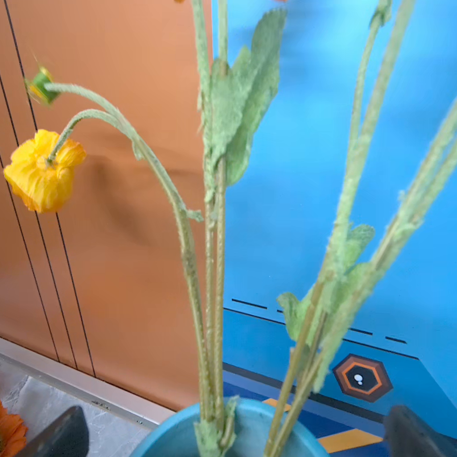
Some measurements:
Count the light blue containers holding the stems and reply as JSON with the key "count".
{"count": 1}
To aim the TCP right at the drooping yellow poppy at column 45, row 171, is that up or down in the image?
Up
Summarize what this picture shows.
Green flower stems, one with a drooping yellow bloom, stand in a light blue container before an orange and blue backdrop.
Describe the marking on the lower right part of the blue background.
It is a dark hexagon with an orange hexagonal outline and a pale center.
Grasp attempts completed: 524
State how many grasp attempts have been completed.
524 grasp attempts
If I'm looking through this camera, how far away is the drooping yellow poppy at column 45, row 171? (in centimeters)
22.9 centimetres
